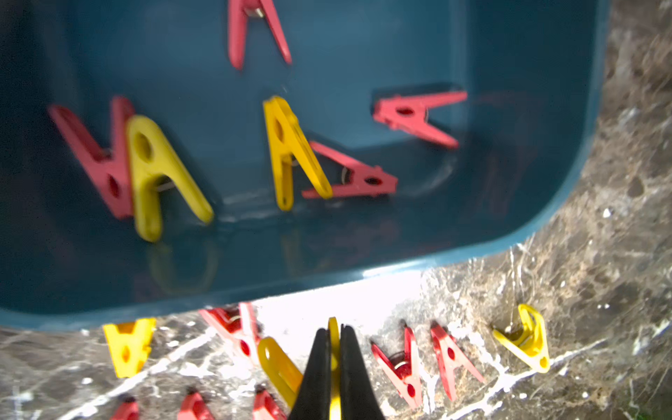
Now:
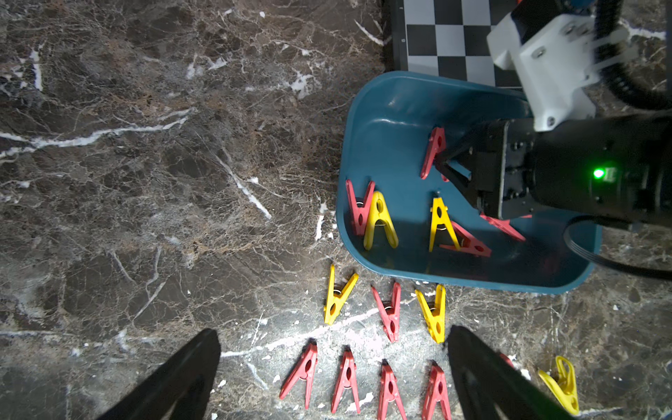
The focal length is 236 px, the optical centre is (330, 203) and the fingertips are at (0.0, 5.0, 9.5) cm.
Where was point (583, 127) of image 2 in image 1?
out of view
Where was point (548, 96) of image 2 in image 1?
out of view
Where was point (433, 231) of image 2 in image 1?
[277, 171]
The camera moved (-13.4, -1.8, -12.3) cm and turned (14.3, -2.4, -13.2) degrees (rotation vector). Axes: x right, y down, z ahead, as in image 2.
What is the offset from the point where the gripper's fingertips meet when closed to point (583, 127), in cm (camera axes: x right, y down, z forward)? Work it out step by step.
Same point in image 1: out of view, so can't triangulate
Estimated depth ≈ 14.4 cm
Right of the camera ≈ 15.6 cm
Down from the camera ≈ -4.4 cm
Offset = (right, down, depth) - fingertips = (15.6, -4.4, 14.4) - (0.0, 5.0, 9.5) = (15.6, -9.4, 4.9) cm
If I closed now, would that point be between the fingertips? no
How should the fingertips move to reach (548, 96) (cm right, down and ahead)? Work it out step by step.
Same point in image 1: out of view, so can't triangulate
Estimated depth ≈ 15.7 cm
Right of the camera ≈ 14.6 cm
Down from the camera ≈ -6.7 cm
Offset = (right, down, depth) - fingertips = (14.6, -6.7, 15.7) - (0.0, 5.0, 9.5) = (14.6, -11.7, 6.2) cm
If I closed now, would that point be between the fingertips? no
